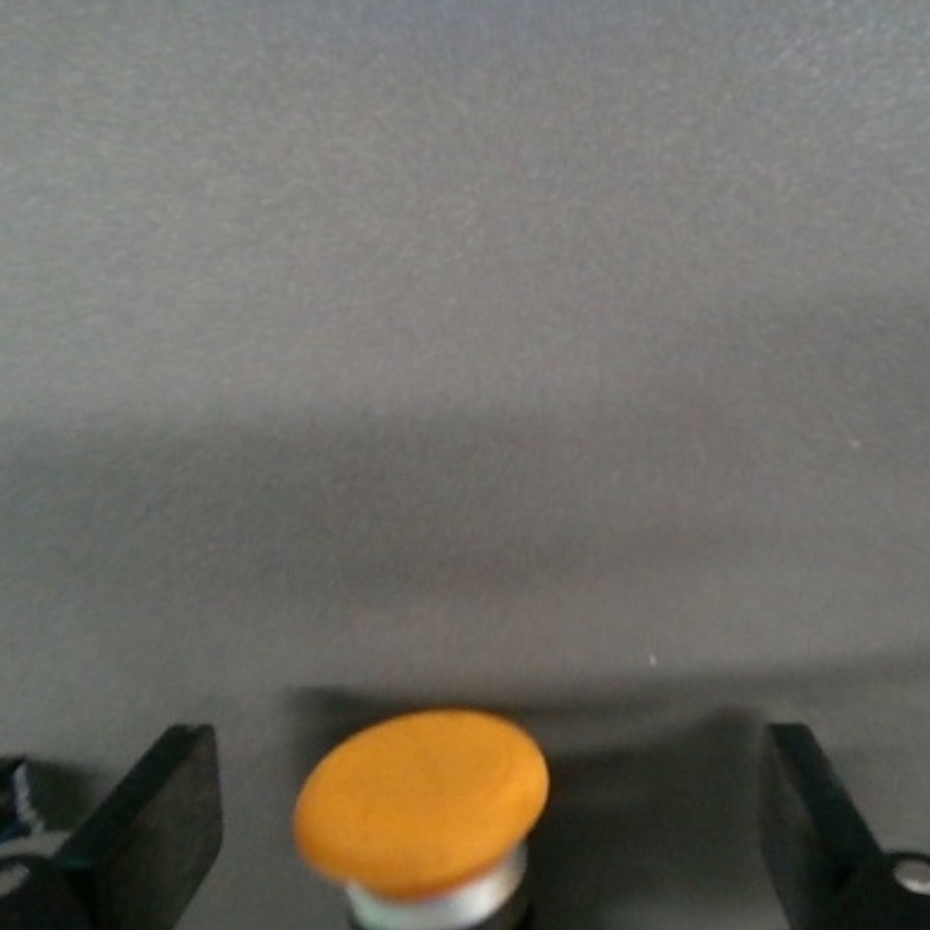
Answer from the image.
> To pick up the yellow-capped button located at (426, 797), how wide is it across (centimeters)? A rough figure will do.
The real width of the yellow-capped button located at (426, 797) is roughly 4 cm.
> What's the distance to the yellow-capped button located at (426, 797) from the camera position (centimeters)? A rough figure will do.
The estimated depth of the yellow-capped button located at (426, 797) from the camera is 14 cm.
